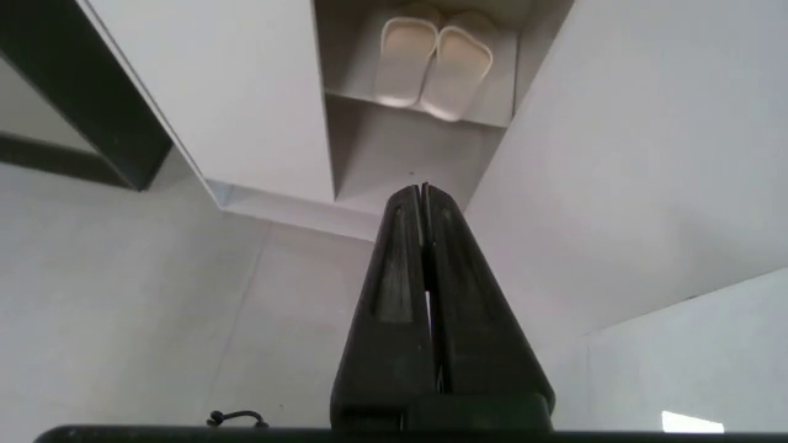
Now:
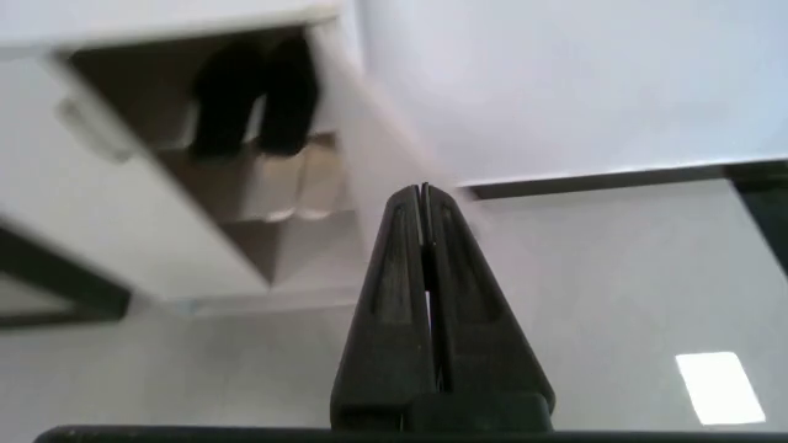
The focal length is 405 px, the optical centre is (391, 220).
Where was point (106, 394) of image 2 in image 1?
[109, 268]
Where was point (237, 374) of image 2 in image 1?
[260, 284]
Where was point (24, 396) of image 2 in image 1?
[19, 247]
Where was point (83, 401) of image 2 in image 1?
[82, 269]
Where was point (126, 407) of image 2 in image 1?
[128, 288]
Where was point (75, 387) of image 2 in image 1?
[77, 251]
